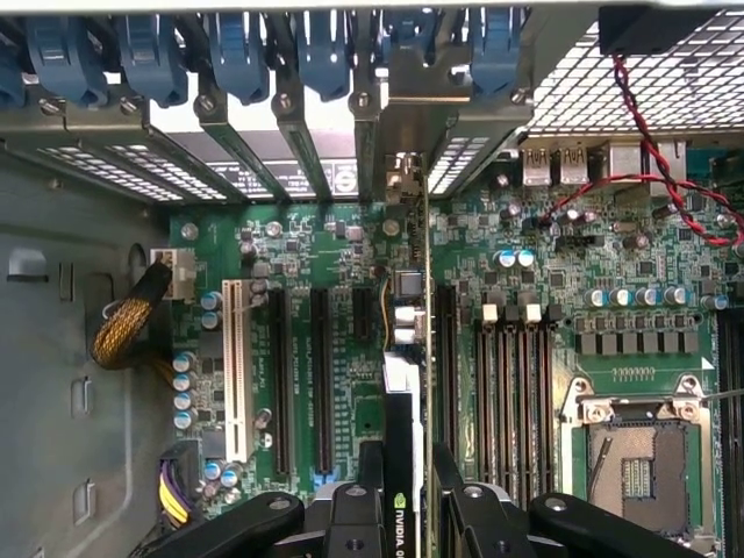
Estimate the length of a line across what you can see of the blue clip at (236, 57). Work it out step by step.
Actual size ≈ 1.2 cm
Edge pixels: (211, 62), (264, 53)
Apparent size = √((264 − 211)² + (62 − 53)²) = 54 px
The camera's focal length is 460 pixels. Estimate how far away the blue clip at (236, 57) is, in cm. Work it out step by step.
Distance = focal length × actual size / apparent size = 460 × 1.2 / 54 = 10.2 cm
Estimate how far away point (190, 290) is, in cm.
22.1
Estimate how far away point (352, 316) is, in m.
0.23
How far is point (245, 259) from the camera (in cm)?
22.8
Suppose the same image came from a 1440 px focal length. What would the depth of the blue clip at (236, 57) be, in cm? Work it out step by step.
Distance = focal length × actual size / apparent size = 1440 × 1.2 / 54 = 32.0 cm
